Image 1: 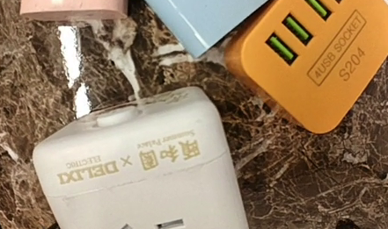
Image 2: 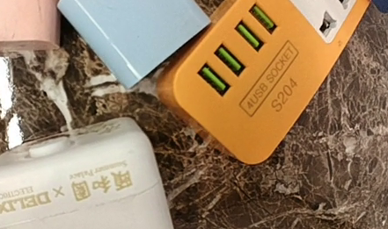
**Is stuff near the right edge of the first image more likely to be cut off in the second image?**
no

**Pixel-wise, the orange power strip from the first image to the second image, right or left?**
left

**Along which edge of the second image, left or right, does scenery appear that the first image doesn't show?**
right

